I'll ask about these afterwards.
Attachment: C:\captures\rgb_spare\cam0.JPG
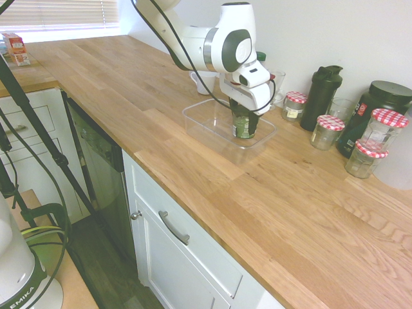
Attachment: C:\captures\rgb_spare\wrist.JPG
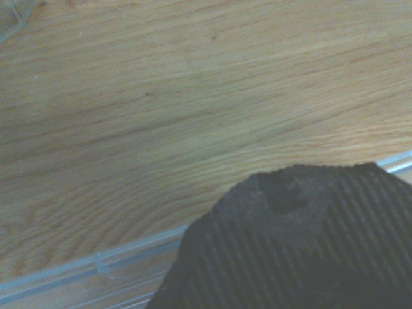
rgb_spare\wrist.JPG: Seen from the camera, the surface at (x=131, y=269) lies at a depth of 186 millimetres.
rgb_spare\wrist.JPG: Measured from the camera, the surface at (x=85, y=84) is 213 millimetres away.
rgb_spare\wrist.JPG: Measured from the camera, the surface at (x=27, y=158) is 199 millimetres away.
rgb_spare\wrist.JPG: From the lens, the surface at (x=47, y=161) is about 199 millimetres away.
